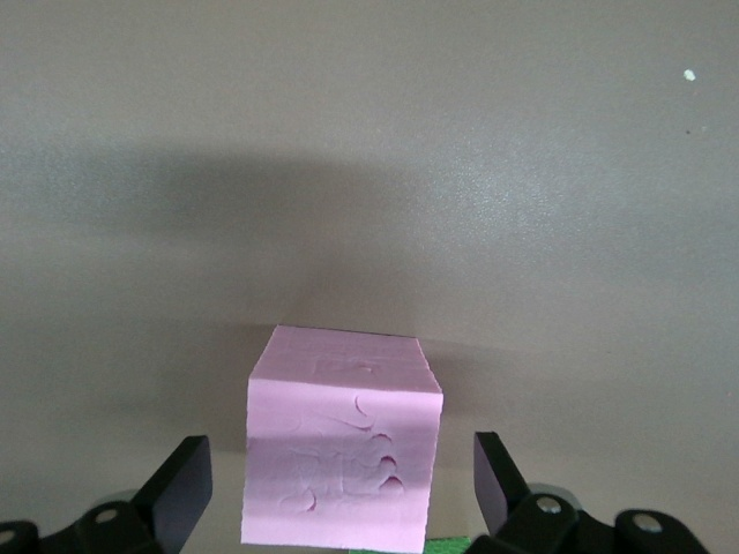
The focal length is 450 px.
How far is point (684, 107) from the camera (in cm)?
18.2
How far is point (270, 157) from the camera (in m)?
0.183
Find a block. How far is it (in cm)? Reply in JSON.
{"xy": [344, 404], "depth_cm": 13.6}
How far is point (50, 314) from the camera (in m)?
0.193
